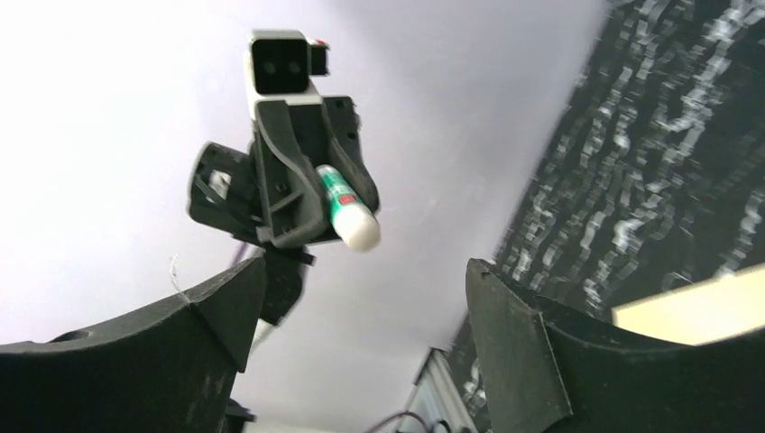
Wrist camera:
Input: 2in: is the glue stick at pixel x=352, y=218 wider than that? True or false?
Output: False.
